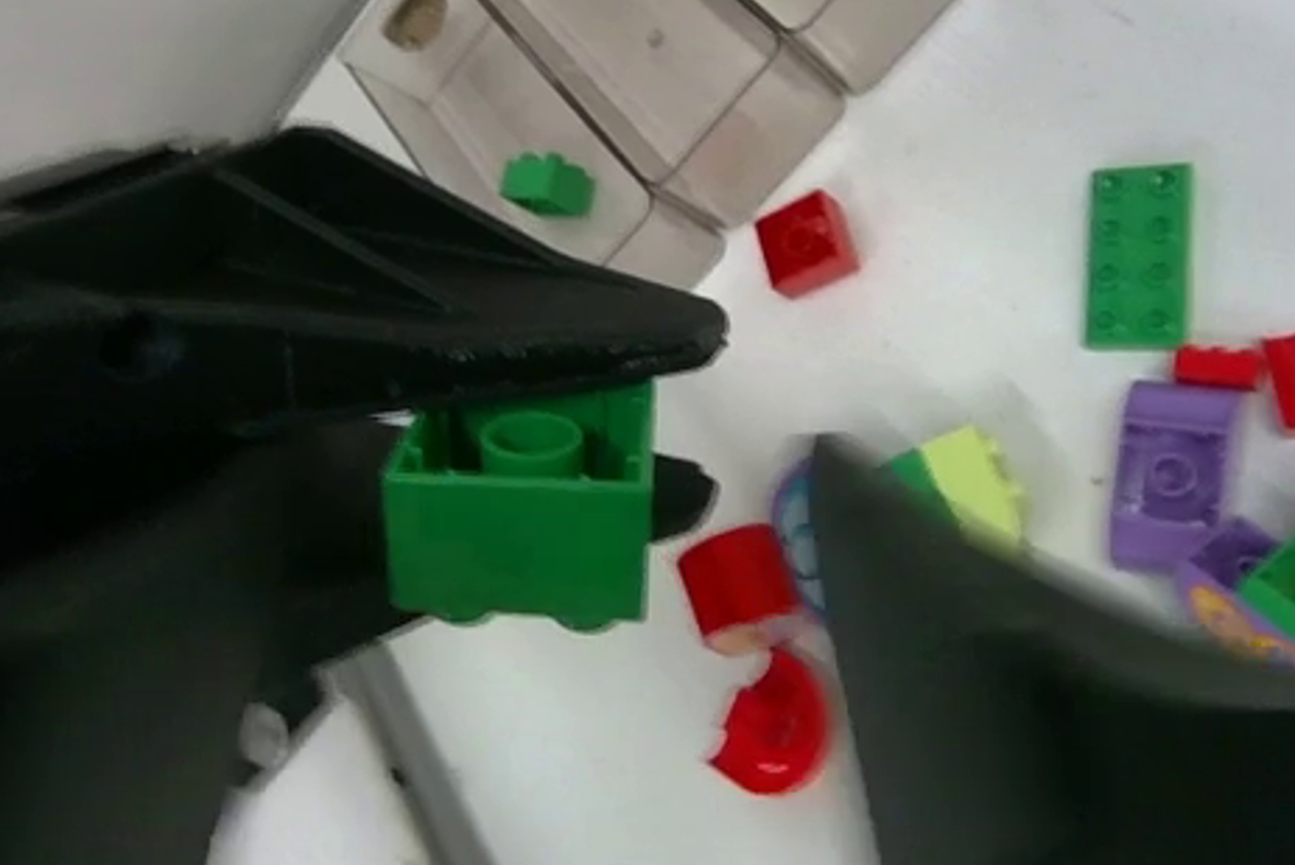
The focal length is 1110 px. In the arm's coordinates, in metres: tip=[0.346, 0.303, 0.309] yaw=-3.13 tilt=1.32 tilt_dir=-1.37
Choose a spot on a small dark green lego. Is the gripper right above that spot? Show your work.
Small dark green lego: pixel (1142, 205)
Spot straight below the gripper: (1066, 636)
Gap right in the image ≈ 0.052 m
Gap up in the image ≈ 0.135 m
Image right, in the arm's axes = (cos(yaw), sin(yaw)) = (cos(-3.13), sin(-3.13)) = (-1.000, -0.012)
Image up, in the arm's axes = (-sin(yaw), cos(yaw)) = (0.012, -1.000)
Move = gap right × image right + gap up × image up = 0.052 × (-1.000, -0.012) + 0.135 × (0.012, -1.000) = (-0.050, -0.136) m
New position = tip + move = (0.346, 0.303) + (-0.050, -0.136) = (0.296, 0.167) m
Distance to move = √((-0.050)² + (-0.136)²) = 0.145 m
Lined up (within 0.02 m)? 0.145 ≥ 0.02, so no
